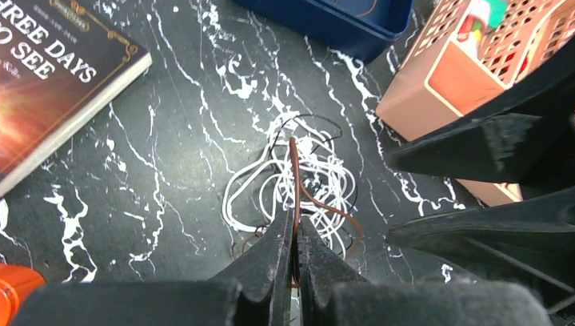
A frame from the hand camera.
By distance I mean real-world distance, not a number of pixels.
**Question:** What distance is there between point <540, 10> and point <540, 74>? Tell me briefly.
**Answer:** Approximately 31.4 cm.

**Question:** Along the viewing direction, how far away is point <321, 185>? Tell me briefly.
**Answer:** Somewhere near 36.2 cm.

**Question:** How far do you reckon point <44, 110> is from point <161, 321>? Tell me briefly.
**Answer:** About 31.8 cm, straight-line.

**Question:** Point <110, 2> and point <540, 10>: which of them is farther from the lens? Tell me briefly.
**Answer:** The farther one is point <540, 10>.

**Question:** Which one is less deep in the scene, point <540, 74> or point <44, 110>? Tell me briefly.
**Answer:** Point <540, 74>, I think.

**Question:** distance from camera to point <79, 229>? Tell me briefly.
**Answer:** 29.2 cm, roughly.

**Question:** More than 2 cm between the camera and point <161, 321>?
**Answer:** Yes

